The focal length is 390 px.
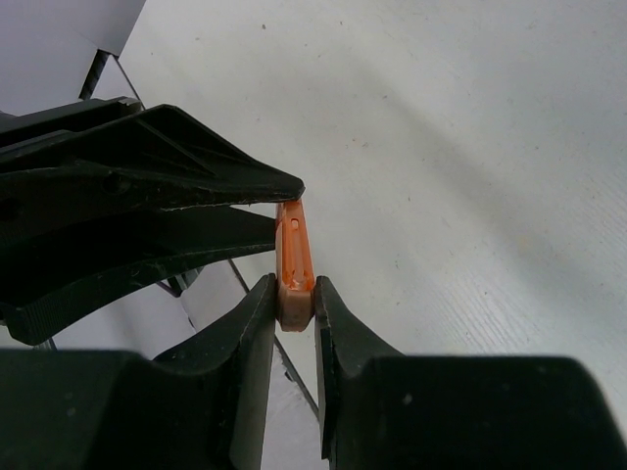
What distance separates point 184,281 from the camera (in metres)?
0.50

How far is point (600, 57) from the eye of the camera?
249 millimetres

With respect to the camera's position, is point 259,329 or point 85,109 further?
point 85,109

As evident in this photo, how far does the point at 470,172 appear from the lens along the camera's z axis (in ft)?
0.97

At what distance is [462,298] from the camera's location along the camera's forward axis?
299 millimetres

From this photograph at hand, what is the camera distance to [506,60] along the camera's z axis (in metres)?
0.28

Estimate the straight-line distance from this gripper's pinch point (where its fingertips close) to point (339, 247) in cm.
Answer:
21.8

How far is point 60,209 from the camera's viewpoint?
0.13 m

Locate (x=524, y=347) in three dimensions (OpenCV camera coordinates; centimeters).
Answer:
(15.1, 7.6, 27.3)

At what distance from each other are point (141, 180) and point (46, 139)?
35 millimetres

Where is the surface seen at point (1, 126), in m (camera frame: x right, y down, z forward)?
(-0.111, -0.040, 0.135)

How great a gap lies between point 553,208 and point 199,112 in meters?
0.41

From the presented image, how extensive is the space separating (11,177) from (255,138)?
1.088 ft

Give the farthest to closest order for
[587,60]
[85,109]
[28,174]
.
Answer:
[587,60], [85,109], [28,174]

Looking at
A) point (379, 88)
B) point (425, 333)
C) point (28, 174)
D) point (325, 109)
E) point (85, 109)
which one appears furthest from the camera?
point (325, 109)

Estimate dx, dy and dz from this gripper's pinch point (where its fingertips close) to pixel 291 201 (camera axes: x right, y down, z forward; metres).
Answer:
(-0.004, -0.035, 0.031)

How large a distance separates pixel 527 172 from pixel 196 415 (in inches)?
11.33

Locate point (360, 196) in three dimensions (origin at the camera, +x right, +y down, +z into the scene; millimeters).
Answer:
(42, -41, 353)

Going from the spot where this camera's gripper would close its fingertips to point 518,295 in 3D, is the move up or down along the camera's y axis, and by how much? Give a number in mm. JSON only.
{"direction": "down", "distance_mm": 23}

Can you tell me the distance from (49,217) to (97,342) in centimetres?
62.3

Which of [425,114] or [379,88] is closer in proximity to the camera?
[425,114]

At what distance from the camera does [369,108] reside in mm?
348

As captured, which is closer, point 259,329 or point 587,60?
point 259,329

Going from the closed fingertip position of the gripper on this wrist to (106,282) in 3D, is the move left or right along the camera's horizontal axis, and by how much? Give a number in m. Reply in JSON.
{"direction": "left", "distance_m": 0.080}

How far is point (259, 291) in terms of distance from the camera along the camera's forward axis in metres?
0.12

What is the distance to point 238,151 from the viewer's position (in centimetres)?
18.8

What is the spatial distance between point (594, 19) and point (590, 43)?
0.02 m
